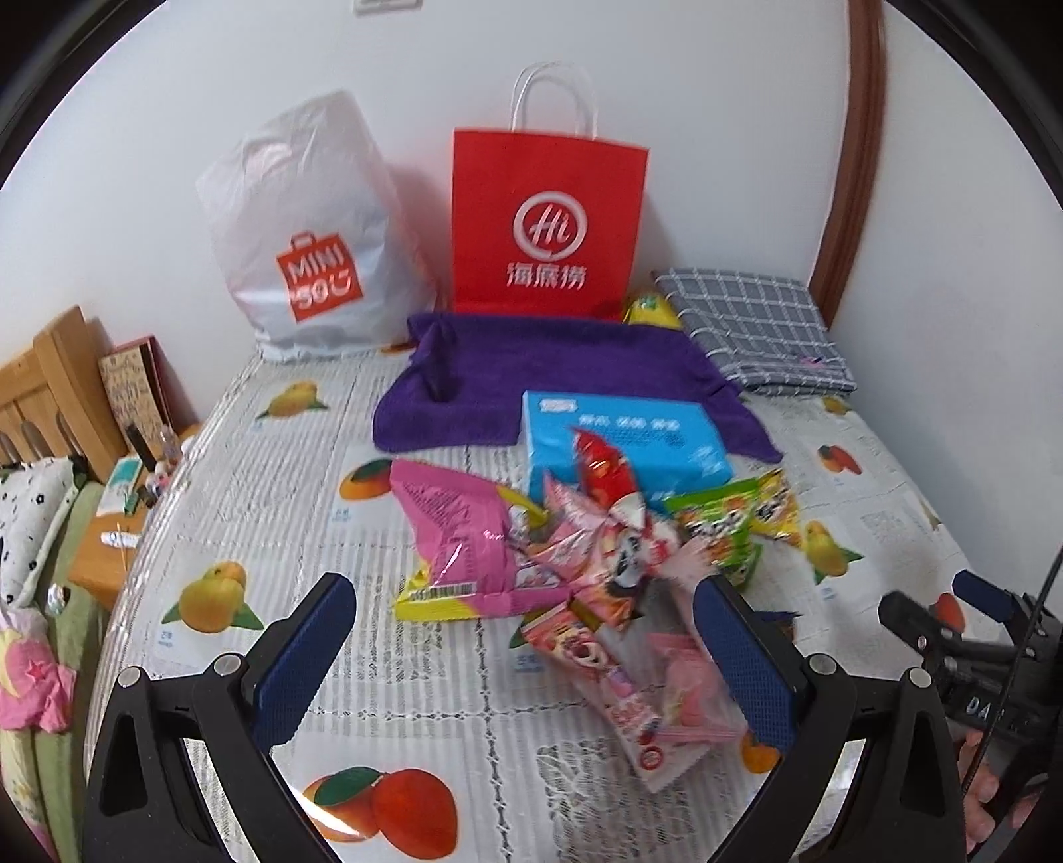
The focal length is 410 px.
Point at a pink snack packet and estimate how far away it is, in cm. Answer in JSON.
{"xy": [459, 516], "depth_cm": 22.5}
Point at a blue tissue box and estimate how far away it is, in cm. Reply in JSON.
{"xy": [673, 447], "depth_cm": 28.0}
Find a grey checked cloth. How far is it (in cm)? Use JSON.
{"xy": [762, 330], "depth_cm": 53.6}
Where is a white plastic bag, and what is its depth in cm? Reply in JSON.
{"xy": [315, 247], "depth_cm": 35.6}
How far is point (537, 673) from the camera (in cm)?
21.0
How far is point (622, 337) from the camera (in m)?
0.507
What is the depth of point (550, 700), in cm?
19.9
